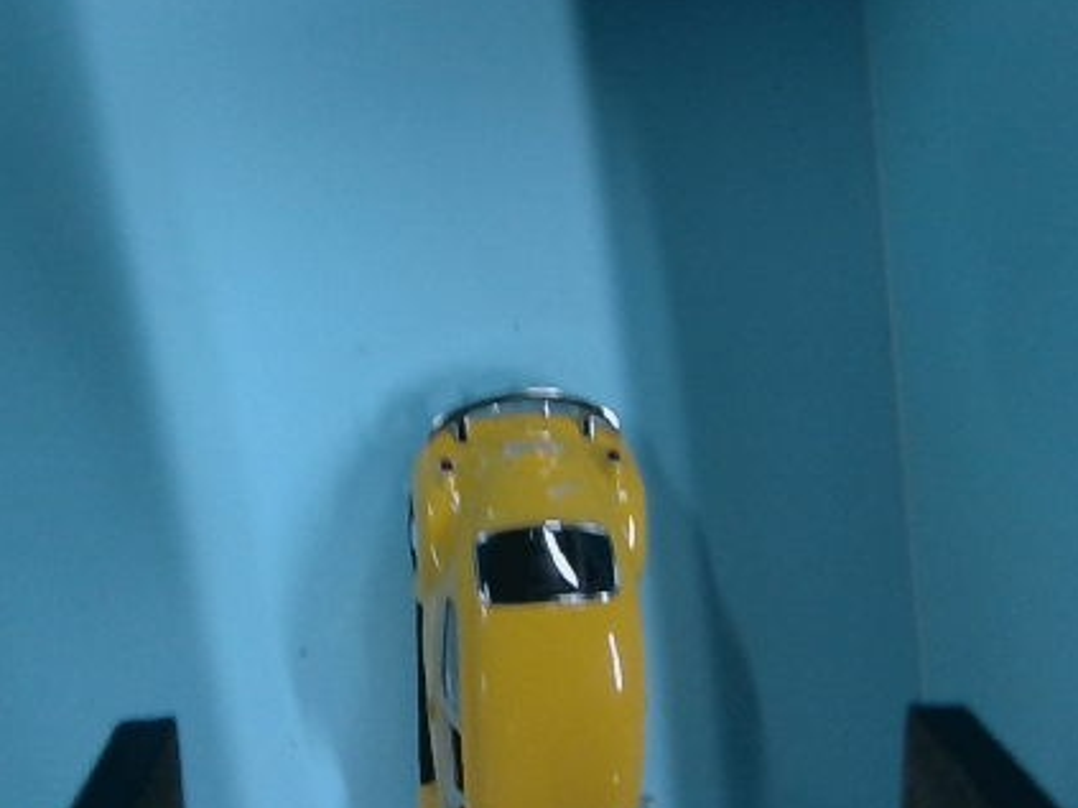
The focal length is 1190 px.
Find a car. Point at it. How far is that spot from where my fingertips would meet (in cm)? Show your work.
Where the fingertips would meet: at (533, 738), depth ≈ 16.0 cm
Car: at (528, 528), depth ≈ 22.8 cm
Forward = object depth - fingertip depth = 22.8 - 16.0 = 6.8 cm
Right of the fingertips ≈ 0.4 cm
Down from the fingertips ≈ -1.6 cm
Total distance = √(forward² + right² + down²) = √(6.8² + 0.4² + (-1.6)²) = 7.0 cm
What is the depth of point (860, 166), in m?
0.257
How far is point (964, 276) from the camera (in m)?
0.237
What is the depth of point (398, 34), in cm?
24.2
